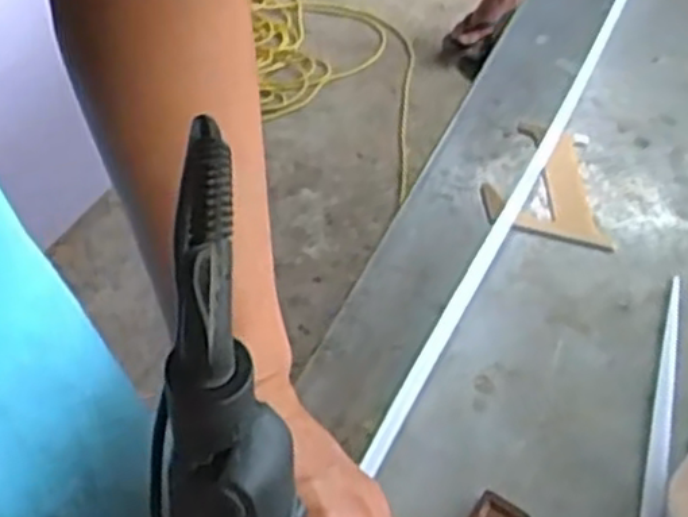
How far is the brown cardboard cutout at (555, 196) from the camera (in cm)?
68.3
